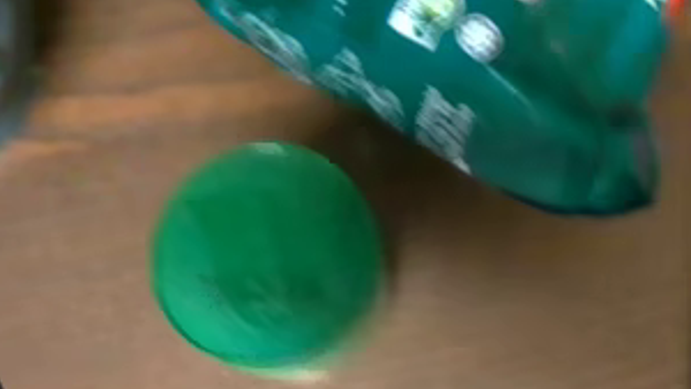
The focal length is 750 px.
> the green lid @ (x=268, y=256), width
6.5 cm
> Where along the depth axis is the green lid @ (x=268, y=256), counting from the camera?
21.3 cm
